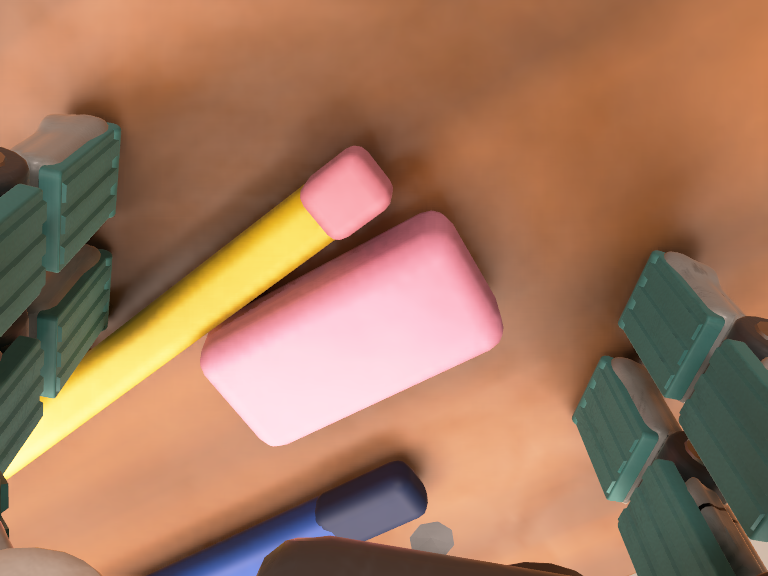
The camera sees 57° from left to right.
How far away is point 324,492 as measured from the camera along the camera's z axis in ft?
0.59

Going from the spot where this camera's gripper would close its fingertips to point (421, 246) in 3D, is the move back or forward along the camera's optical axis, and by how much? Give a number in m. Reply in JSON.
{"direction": "back", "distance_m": 0.018}

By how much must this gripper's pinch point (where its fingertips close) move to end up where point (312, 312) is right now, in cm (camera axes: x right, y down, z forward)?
(-1.2, 0.2, -1.2)

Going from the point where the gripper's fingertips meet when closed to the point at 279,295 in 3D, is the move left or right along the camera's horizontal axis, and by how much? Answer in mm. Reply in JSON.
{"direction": "left", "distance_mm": 19}

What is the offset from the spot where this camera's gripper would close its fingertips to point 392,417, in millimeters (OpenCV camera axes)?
(5, 29, 23)

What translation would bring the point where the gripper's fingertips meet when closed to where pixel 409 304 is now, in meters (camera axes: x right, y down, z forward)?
(0.007, 0.001, -0.014)

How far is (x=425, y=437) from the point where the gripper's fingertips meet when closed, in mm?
45

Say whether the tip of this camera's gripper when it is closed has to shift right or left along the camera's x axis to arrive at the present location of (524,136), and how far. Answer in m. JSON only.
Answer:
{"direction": "right", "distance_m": 0.030}

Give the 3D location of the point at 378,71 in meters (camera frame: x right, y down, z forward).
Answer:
(-0.001, -0.041, 0.132)

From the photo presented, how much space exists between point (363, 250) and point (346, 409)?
3.4 cm

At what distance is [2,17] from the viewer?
0.416ft

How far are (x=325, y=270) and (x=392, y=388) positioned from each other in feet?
0.09

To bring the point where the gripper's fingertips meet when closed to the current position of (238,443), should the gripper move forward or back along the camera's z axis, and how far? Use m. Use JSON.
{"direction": "forward", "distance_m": 0.026}

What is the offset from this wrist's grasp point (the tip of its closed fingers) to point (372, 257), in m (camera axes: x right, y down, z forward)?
(0.000, -0.008, -0.013)

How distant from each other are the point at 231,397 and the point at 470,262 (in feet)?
0.19

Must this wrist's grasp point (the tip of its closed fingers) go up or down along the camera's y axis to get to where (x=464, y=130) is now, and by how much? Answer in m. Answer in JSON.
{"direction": "up", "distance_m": 0.033}

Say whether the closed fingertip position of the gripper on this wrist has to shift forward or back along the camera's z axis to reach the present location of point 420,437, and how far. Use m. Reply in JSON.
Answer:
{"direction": "forward", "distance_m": 0.026}

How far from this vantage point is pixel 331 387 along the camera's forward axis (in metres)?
0.15

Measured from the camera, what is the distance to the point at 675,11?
0.13 meters

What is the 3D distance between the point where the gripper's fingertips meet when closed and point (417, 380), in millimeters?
20
